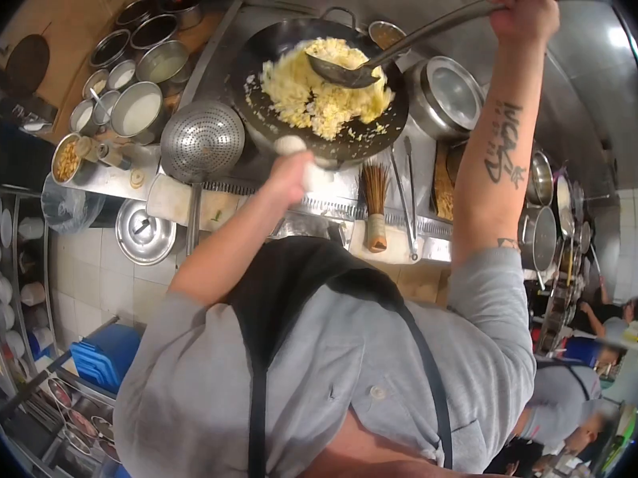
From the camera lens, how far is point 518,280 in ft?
0.658

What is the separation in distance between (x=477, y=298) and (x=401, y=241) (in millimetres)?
525

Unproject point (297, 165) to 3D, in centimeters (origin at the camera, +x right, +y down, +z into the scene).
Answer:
(-3.7, -12.6, 40.6)

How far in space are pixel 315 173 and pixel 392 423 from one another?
0.392 metres

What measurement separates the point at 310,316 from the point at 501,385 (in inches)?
8.17

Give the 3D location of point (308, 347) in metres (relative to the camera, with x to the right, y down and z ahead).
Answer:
(-0.009, 0.096, 0.202)

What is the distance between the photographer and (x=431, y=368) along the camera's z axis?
0.581 ft

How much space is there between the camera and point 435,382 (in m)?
0.165

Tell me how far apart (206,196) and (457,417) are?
0.668 metres

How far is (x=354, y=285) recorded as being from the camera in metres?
0.322

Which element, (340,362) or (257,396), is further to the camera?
(340,362)

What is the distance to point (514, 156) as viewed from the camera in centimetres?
19.5

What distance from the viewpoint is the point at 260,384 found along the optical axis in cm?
16.0

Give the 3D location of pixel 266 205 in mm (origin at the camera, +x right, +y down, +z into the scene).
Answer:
(-83, -53, 377)

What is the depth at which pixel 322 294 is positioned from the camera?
28.5 centimetres

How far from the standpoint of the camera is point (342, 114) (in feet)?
1.907

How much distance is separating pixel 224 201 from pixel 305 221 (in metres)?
0.227

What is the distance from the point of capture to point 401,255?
73.4 cm

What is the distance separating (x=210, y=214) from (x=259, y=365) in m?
0.501

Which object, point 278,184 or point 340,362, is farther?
point 278,184

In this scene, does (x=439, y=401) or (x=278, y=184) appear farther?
(x=278, y=184)
